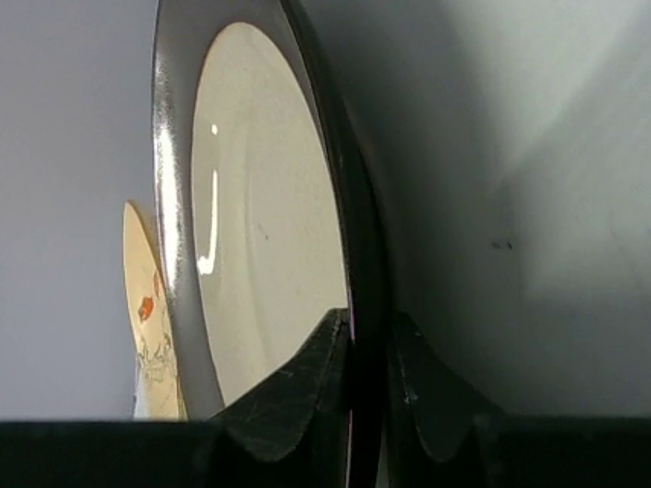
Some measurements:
1. So how far away from us is the dark-rimmed beige plate located at (267, 243) in this picture?
a) 15.6 cm b) 7.8 cm c) 22.1 cm d) 11.0 cm
c)
2. How far does the camera sit from point (485, 403)?
a) 13.7 cm b) 5.4 cm c) 8.6 cm d) 3.4 cm
c)
3. How far into the scene is point (631, 197), counting from the camera?
a) 4.3 cm b) 9.1 cm
b)
4. Which is the more distant of point (330, 435) and point (75, 6)?
a) point (330, 435) b) point (75, 6)
b)
5. Along the viewing direction, how far away is point (448, 238)?
a) 13.8 cm b) 21.6 cm c) 8.7 cm
a)
